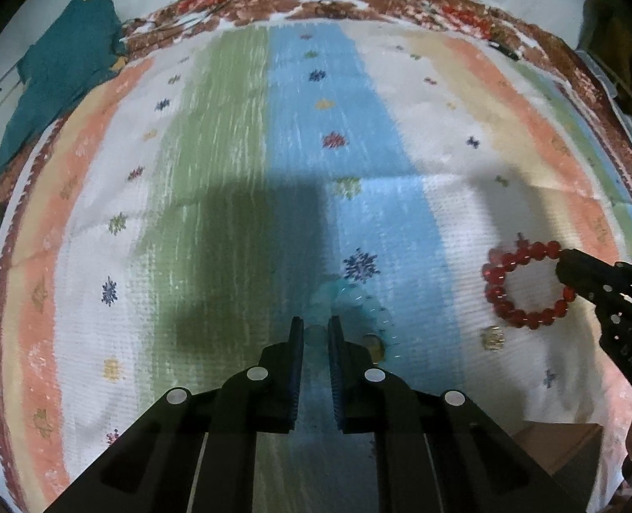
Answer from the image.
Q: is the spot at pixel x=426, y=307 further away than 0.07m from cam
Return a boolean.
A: true
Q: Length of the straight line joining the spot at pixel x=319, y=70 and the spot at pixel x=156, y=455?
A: 0.339m
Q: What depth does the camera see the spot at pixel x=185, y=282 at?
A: 0.155m
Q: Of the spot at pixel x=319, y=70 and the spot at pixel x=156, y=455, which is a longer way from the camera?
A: the spot at pixel x=319, y=70
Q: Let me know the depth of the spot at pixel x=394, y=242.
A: 0.166m
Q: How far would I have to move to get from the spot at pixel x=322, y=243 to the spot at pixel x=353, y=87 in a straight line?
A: 0.188m
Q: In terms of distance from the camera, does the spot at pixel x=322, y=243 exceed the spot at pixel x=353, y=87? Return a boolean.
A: false
